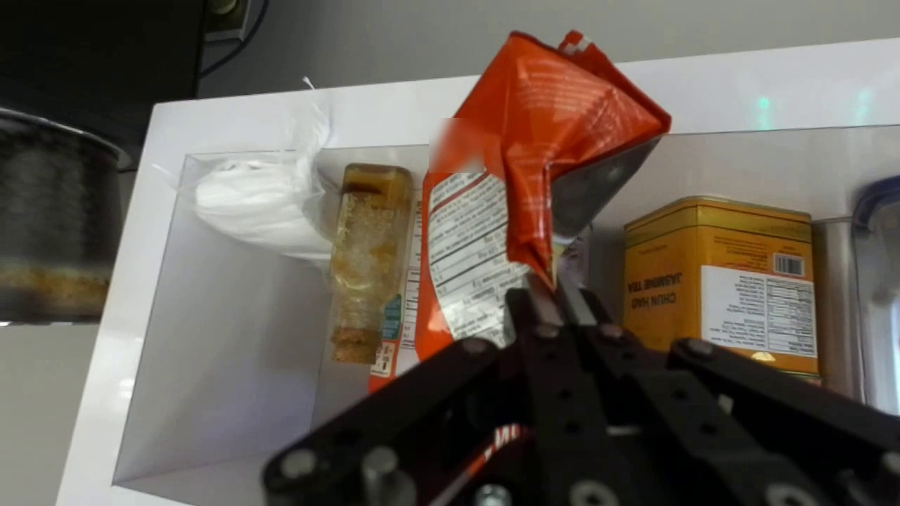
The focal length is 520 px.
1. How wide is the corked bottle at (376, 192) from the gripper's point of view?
43 mm
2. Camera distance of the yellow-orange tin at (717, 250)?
306 mm
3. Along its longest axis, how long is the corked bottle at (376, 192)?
119 mm
